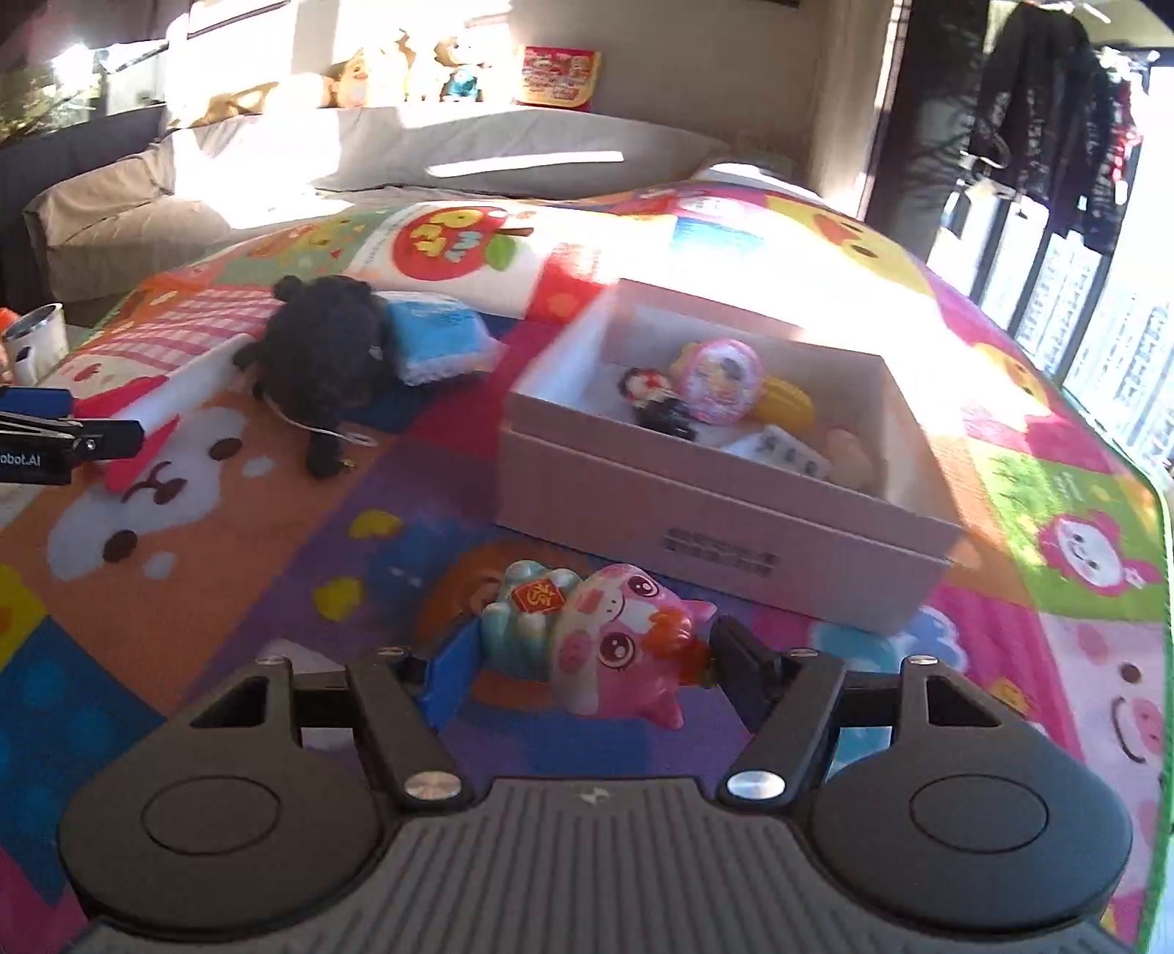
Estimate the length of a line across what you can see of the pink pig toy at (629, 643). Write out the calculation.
Real size ≈ 3.5 cm
Endpoints: (553, 632), (708, 655)
Apparent size = √((708 - 553)² + (655 - 632)²) = 157 px
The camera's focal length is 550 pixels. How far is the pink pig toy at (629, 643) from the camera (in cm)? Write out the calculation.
Distance from the camera = focal length · real size / apparent size = 550 · 3.5 / 157 = 12.3 cm
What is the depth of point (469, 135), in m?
1.247
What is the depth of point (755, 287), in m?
0.439
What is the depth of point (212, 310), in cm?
40.6
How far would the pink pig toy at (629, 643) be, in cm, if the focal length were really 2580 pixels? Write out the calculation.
Distance from the camera = focal length · real size / apparent size = 2580 · 3.5 / 157 = 57.5 cm
